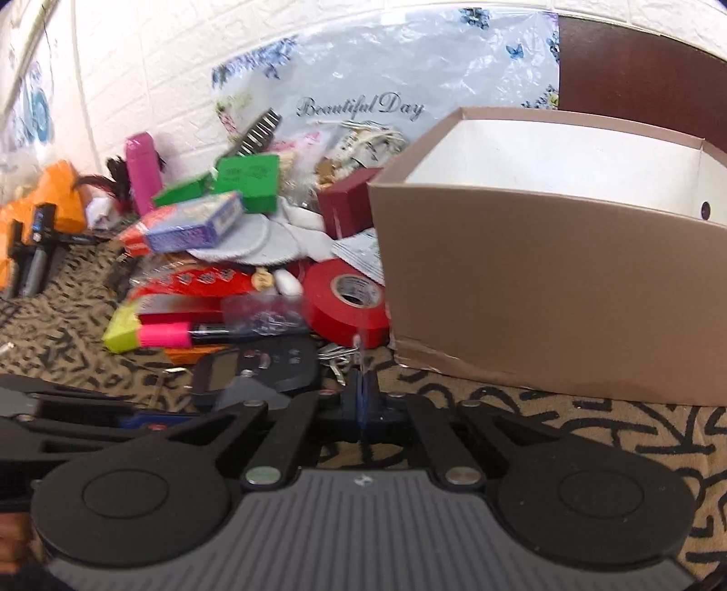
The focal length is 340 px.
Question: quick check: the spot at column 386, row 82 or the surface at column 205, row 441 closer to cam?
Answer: surface at column 205, row 441

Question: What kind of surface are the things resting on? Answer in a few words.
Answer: A brown and black patterned cloth

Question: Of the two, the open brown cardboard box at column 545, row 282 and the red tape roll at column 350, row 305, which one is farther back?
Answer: red tape roll

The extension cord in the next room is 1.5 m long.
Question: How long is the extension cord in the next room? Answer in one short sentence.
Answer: The extension cord is 1.5 m long.

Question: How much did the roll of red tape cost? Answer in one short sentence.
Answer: I can't tell its price from the photo.

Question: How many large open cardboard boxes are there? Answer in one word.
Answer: One

